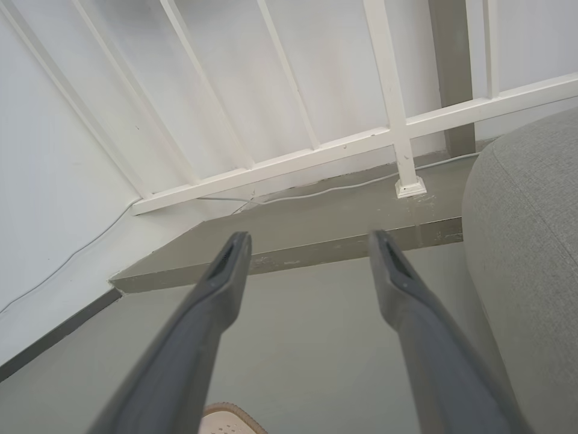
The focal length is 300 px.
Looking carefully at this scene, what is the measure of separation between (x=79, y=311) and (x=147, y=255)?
28.0 centimetres

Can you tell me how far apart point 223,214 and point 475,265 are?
859mm

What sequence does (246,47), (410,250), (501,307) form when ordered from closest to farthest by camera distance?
(501,307), (410,250), (246,47)

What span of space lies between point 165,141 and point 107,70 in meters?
0.26

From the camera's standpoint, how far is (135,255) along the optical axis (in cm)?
102.7

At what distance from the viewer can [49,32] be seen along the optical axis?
0.73m

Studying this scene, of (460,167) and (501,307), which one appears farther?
(460,167)

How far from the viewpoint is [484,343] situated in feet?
1.52

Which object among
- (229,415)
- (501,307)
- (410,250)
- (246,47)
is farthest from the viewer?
(246,47)

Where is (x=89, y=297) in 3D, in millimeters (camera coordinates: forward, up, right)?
(993, -271, -669)

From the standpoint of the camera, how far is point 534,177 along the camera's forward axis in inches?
11.06

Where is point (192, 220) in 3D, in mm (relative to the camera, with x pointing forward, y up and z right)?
(1091, -13, -351)

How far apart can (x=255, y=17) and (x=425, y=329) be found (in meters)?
0.94

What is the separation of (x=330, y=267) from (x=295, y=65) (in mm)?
590

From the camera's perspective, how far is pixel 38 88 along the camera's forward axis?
76.1 centimetres

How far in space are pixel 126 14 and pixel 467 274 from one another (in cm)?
113.0

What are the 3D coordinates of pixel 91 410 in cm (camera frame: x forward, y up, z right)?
(67.9, -45.0, -46.1)

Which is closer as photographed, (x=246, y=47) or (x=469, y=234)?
(x=469, y=234)

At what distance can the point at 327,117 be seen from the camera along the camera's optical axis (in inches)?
36.68

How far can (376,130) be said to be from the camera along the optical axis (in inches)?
27.38

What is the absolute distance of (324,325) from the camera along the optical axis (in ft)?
2.04

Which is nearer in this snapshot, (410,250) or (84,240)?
(410,250)

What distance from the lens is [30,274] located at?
0.88 m
